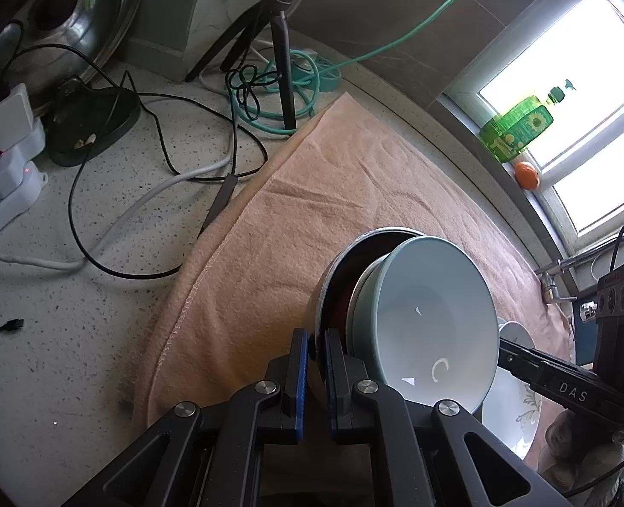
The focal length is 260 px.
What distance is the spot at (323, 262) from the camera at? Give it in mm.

Around 218mm.

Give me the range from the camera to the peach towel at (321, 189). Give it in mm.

The peach towel at (321, 189) sits about 246mm away.

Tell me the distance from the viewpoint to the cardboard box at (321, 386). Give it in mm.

This image doesn't seem to have a cardboard box in it.

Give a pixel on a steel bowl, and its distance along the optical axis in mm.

(326, 285), 130mm

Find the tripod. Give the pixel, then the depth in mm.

(285, 70), 246mm

